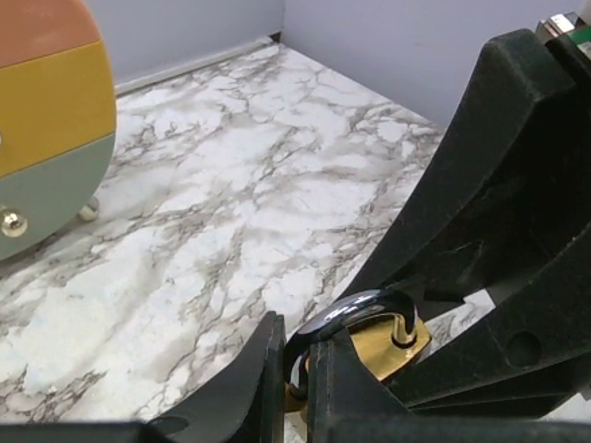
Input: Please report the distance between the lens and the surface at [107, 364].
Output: approximately 16.2 inches
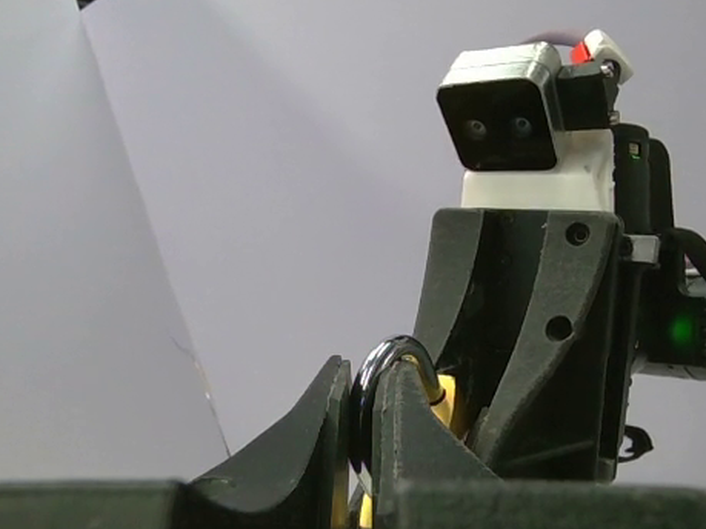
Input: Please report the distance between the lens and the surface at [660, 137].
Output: approximately 25.6 inches
